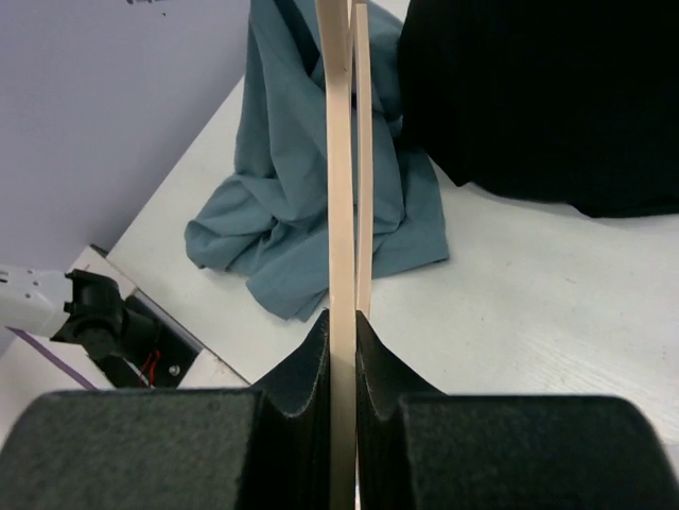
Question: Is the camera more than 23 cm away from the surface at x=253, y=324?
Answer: Yes

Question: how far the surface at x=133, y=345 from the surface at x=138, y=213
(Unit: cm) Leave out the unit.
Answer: 35.7

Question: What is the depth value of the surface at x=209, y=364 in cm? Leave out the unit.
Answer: 54.7

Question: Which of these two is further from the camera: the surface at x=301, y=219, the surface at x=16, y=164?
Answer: surface at x=16, y=164

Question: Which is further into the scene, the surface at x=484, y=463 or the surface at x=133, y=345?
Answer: surface at x=133, y=345

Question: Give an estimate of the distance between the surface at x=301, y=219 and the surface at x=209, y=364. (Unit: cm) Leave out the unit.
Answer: 22.8

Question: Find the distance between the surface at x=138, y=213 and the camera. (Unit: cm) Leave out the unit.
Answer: 82.2

